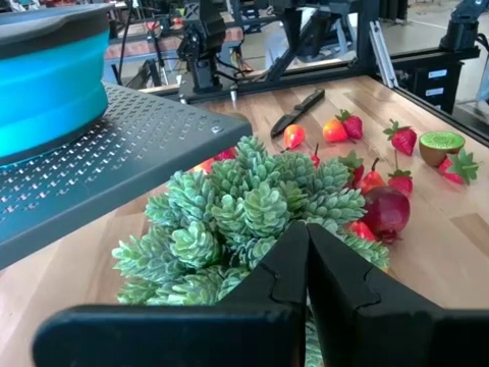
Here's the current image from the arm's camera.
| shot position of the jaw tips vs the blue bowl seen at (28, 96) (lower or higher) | Lower |
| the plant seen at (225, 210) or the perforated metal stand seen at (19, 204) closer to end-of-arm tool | The plant |
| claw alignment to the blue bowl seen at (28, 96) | Left: 16.3 centimeters; up: 3.9 centimeters |
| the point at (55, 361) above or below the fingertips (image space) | Below |
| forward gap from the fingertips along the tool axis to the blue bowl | 11.0 centimeters |
